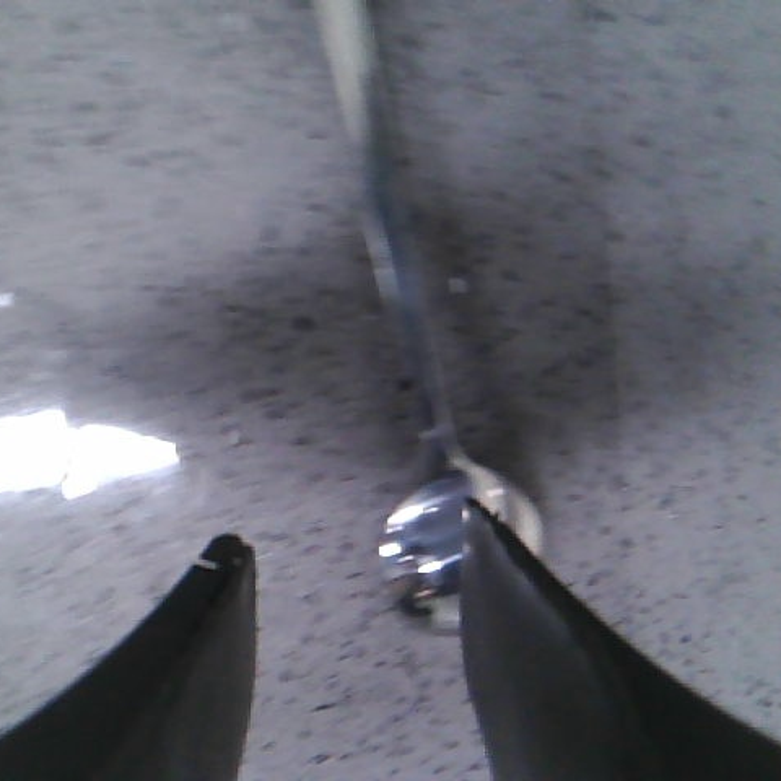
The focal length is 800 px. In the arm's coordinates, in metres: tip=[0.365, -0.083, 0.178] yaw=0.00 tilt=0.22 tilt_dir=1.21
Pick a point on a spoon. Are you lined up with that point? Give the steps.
Spoon: at (423, 536)
Going straight down, the gripper lands at: (342, 468)
Error right in the picture ≈ 0.019 m
Error up in the picture ≈ -0.017 m
Picture right, in the arm's axes = (cos(yaw), sin(yaw)) = (cos(0.00), sin(0.00)) = (1.000, 0.000)
Picture up, in the arm's axes = (-sin(yaw), cos(yaw)) = (0.000, 1.000)
Move = error right · picture right + error up · picture up = 0.019 · (1.000, 0.000) + (-0.017) · (0.000, 1.000) = (0.019, -0.017) m
Target = tip + move = (0.365, -0.083) + (0.019, -0.017) = (0.384, -0.100) m
Length of the move = √(0.019² + (-0.017)²) = 0.025 m
Lined up (within 0.02 m)? 0.025 ≥ 0.02, so no
